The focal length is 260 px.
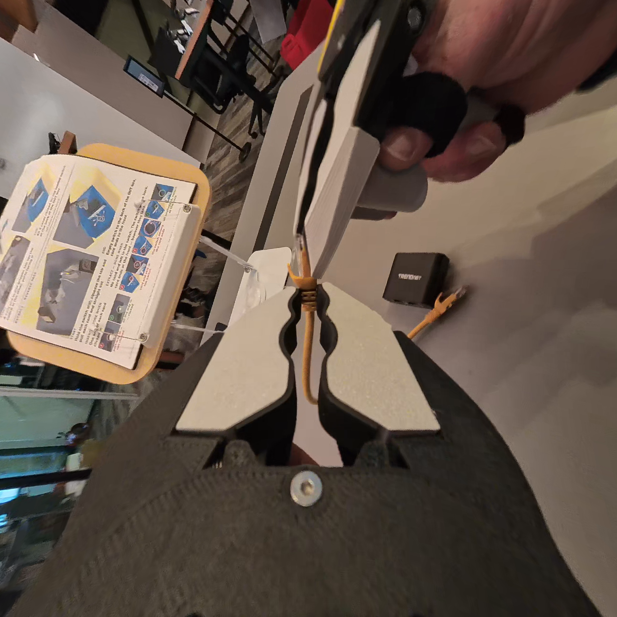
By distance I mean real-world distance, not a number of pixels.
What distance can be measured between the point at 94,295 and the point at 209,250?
2.88 meters

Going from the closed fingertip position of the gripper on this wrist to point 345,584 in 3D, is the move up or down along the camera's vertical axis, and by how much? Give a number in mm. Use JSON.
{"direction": "down", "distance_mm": 51}

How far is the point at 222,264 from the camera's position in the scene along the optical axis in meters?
2.63

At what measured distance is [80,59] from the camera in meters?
5.00

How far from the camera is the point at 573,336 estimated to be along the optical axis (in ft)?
0.58

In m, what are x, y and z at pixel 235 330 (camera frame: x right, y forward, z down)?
(-0.027, 0.095, 0.008)

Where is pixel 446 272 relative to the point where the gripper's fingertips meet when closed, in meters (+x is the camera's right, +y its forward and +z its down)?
(0.135, 0.110, -0.025)

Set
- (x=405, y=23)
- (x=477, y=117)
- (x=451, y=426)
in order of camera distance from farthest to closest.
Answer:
(x=477, y=117) → (x=405, y=23) → (x=451, y=426)

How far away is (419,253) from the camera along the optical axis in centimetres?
25.9

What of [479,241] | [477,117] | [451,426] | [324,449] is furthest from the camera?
[324,449]

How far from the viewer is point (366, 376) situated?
7.7 cm

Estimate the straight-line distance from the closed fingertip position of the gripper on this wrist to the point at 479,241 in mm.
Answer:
192

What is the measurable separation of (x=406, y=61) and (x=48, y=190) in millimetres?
555

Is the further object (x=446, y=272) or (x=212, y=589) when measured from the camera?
(x=446, y=272)

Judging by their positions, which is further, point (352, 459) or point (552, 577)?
point (352, 459)

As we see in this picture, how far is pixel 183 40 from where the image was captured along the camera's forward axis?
1955 mm

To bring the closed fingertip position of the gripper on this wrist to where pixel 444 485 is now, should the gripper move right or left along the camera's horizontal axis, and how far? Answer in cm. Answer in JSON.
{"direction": "right", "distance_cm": 2.8}

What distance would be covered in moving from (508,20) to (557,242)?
161 millimetres

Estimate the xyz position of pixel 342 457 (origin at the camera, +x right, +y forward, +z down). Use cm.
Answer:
(3.6, 28.0, 16.1)

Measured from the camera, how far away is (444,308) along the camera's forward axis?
0.767 feet

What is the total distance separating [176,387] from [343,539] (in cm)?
5.5

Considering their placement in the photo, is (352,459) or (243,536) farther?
(352,459)

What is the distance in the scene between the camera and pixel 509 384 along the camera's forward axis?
19.7 centimetres

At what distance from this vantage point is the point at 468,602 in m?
0.04

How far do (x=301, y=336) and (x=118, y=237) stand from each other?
0.31m

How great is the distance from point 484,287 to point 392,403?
0.689 ft

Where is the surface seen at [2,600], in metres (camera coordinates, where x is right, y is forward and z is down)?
(-0.827, 0.699, 0.788)
